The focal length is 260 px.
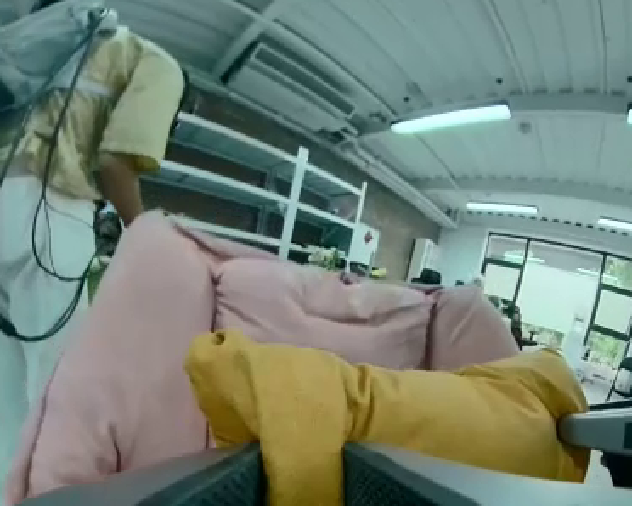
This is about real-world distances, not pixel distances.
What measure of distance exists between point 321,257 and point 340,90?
7.497 feet

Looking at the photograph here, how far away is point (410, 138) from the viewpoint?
3.567 metres

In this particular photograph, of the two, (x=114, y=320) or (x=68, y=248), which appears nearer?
(x=114, y=320)

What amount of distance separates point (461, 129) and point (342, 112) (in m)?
1.500

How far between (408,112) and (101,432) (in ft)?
11.871

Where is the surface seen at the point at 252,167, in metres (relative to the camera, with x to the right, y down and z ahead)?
(-0.701, -0.985, 2.890)

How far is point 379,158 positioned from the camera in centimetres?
429.6

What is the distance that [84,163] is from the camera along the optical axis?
0.434m

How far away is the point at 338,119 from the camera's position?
295.3 centimetres

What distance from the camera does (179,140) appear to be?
229.2cm

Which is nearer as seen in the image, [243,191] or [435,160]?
[243,191]

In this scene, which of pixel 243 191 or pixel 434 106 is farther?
pixel 434 106

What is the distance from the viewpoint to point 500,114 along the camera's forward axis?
1.973 meters

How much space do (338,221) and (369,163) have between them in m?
1.360

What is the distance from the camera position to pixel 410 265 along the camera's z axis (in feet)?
17.737

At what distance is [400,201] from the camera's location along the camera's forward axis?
16.198 ft

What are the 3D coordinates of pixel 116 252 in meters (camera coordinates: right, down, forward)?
(-0.227, -0.012, 0.252)

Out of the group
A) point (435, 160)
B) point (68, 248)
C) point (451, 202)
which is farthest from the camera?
point (451, 202)

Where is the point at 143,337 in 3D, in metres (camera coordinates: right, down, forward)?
(-0.165, 0.073, 0.205)

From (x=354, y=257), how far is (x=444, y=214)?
3.126 meters

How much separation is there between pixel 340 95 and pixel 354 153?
1.091 meters

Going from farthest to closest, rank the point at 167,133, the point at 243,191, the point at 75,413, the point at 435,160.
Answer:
1. the point at 435,160
2. the point at 243,191
3. the point at 167,133
4. the point at 75,413

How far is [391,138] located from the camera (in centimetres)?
369.3
